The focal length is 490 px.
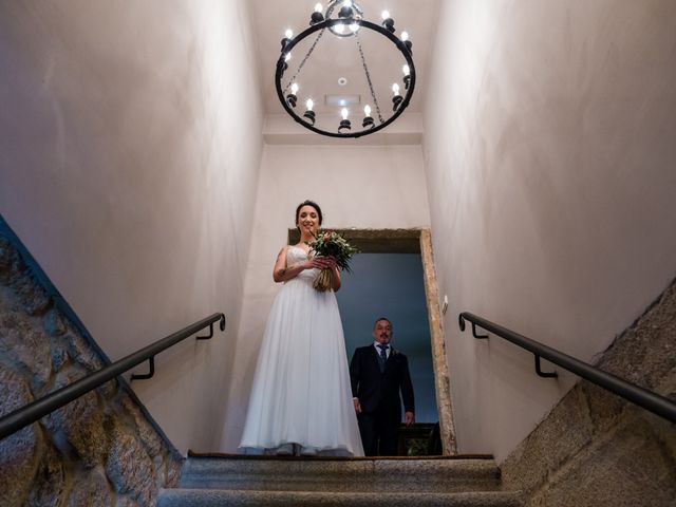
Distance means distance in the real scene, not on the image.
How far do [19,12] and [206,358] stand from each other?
2267 mm

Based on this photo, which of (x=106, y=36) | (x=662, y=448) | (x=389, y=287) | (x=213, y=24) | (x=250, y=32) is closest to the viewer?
(x=662, y=448)

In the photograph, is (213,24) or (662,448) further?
(213,24)

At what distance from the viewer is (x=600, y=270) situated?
1.53 m

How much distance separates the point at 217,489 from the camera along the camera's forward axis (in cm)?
240

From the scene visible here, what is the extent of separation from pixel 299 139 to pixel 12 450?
4.76 meters

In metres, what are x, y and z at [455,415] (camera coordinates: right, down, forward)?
(0.87, 1.20, 3.67)

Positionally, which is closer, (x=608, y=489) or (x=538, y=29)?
(x=608, y=489)

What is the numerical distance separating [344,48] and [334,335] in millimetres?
3280

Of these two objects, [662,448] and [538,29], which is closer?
[662,448]

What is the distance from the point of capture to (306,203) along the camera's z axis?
13.4ft

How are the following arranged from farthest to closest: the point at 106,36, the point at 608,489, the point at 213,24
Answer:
the point at 213,24, the point at 106,36, the point at 608,489

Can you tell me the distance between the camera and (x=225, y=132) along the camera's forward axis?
12.2ft

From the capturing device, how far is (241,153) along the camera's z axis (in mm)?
4320

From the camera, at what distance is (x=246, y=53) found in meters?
4.60

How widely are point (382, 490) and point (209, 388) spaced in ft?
4.45

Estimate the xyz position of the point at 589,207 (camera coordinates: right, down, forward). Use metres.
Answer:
(0.82, -0.15, 1.61)

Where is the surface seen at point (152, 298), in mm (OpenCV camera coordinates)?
(-827, 200, 2205)

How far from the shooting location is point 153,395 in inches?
85.7

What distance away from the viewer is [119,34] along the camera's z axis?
1940 mm

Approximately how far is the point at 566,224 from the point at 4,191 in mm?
1743

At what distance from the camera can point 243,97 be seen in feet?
14.7

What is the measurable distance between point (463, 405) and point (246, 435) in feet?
4.87
